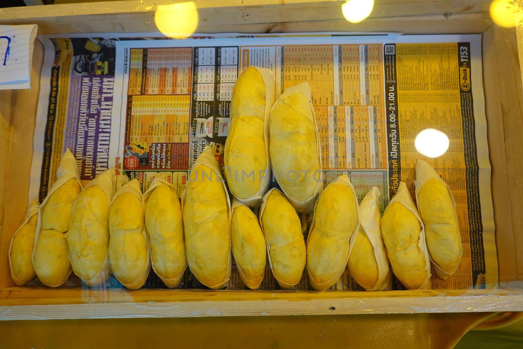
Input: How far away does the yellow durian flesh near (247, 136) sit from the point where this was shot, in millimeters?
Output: 568 millimetres
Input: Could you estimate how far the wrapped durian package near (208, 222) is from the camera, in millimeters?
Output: 544 millimetres
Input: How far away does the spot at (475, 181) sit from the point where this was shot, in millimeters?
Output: 642 millimetres
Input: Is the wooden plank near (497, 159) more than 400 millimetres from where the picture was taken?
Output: yes
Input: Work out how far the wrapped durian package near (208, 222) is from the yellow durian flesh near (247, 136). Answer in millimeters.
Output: 149 millimetres
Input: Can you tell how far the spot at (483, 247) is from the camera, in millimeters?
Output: 627 millimetres
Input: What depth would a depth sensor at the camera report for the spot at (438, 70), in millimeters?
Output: 667 millimetres
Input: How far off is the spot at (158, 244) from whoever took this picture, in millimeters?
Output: 555 millimetres
